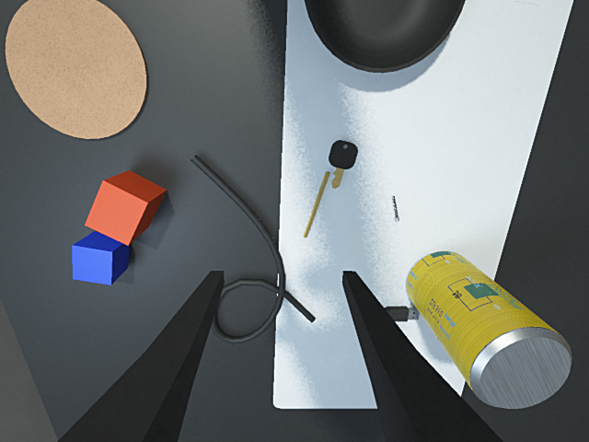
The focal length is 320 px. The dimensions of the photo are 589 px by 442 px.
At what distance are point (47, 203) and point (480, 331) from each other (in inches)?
14.14

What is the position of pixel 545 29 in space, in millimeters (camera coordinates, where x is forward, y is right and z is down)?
(250, 196, -150)

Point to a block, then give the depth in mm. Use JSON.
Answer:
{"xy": [125, 206], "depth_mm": 243}

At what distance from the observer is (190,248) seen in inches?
11.87

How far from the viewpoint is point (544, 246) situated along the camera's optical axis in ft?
1.03

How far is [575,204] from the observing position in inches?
11.89

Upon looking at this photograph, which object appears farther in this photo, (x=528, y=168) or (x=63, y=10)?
(x=528, y=168)

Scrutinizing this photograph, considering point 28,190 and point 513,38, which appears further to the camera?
point 28,190

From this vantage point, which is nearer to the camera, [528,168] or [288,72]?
[288,72]

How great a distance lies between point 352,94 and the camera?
0.853 feet

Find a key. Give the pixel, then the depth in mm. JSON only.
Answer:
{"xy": [341, 159], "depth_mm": 274}

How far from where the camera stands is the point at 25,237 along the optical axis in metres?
0.29

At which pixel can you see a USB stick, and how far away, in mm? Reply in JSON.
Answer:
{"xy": [402, 313], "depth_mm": 321}

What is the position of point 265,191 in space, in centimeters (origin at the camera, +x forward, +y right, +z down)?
(28.7, -2.6, -2.6)

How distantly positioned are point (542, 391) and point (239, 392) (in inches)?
11.13

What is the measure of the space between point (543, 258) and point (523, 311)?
14.4cm

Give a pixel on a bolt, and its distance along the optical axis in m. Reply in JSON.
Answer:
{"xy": [395, 209], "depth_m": 0.290}

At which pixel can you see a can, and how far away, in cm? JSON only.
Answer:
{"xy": [488, 332], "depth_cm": 20.6}

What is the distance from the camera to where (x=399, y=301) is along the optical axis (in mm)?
327

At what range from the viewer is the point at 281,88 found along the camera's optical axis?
259mm

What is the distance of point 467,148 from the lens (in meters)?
0.28

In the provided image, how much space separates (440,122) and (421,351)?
0.24 metres
